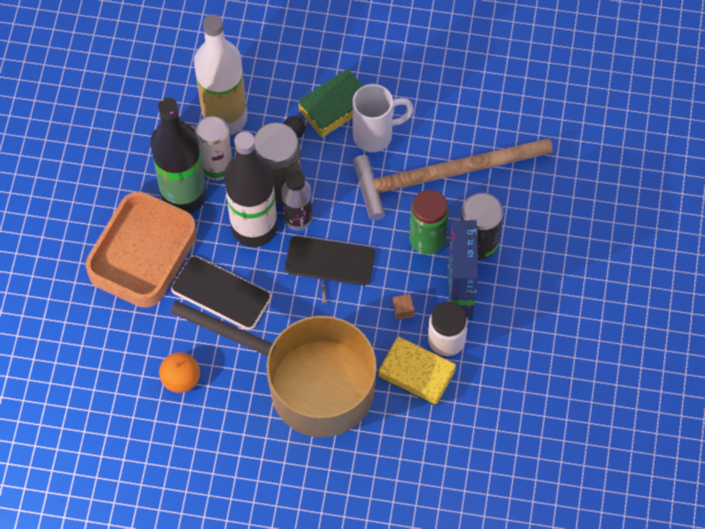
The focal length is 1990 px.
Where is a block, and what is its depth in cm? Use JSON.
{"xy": [403, 307], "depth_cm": 319.2}
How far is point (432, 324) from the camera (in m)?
3.12
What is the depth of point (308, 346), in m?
3.19
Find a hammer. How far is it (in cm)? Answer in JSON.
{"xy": [437, 172], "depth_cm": 329.9}
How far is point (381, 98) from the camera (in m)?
3.29
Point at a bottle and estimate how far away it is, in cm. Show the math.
Position in the image: (220, 77)
Endpoints: (196, 77), (242, 72)
Span in pixels = √((242 - 196)² + (77 - 72)²) = 46 px
Actual span ≈ 7.4 cm
Distance = focal length · actual span / span in pixels = 1990 · 7.4 / 46 = 320.1 cm
